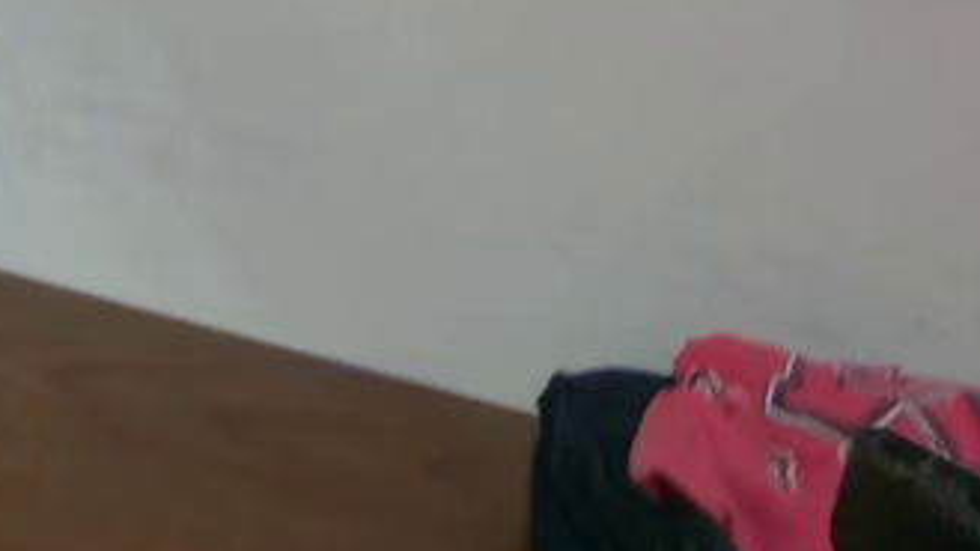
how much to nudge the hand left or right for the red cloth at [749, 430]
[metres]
0.177m to the right
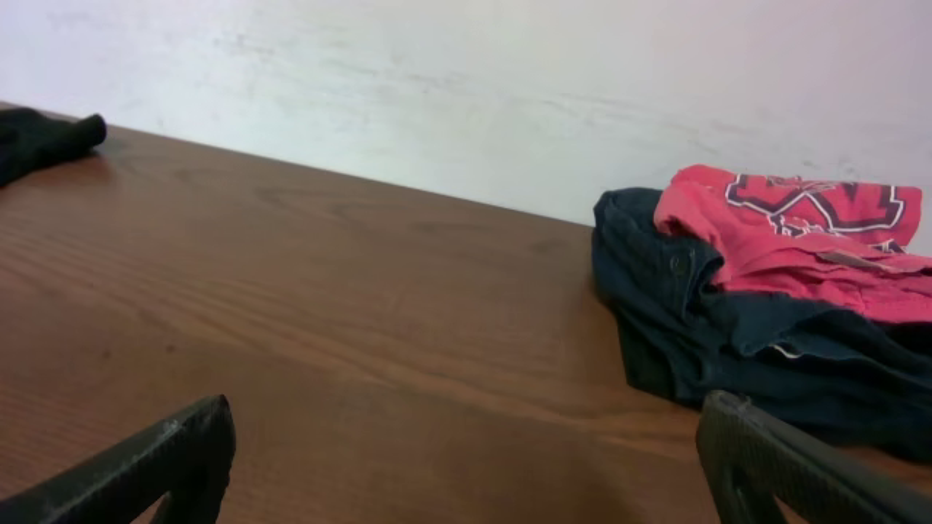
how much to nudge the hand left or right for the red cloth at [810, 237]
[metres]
0.261m to the right
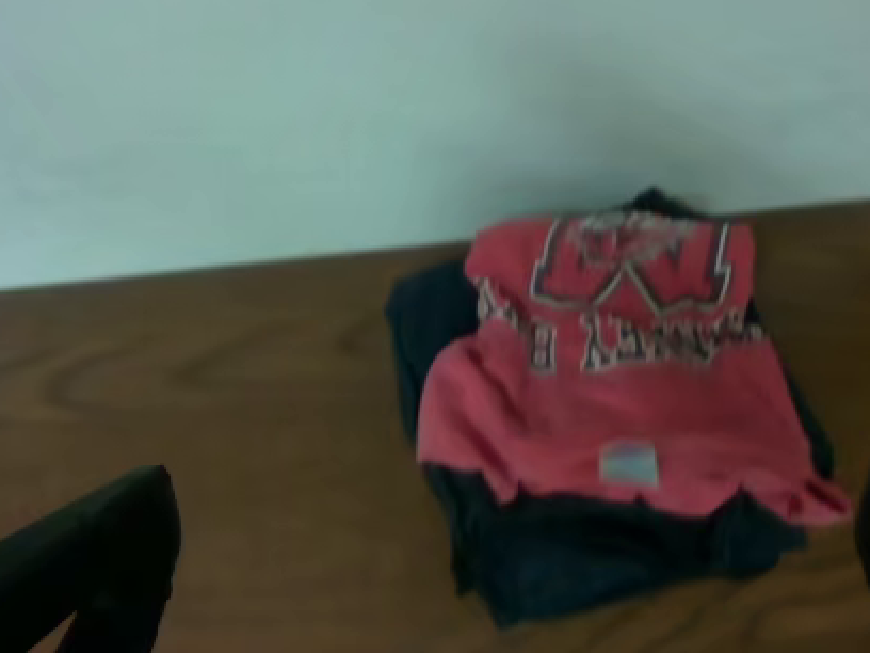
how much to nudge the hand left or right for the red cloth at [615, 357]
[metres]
0.064m to the right
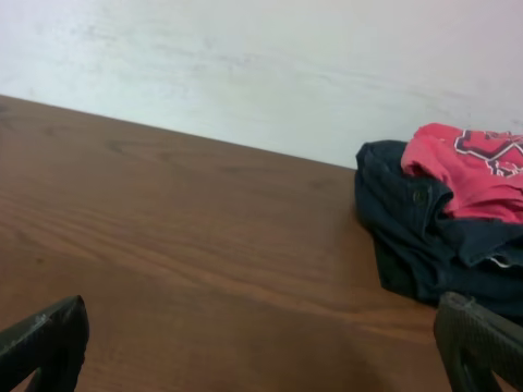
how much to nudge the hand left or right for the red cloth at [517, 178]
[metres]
0.259m to the right
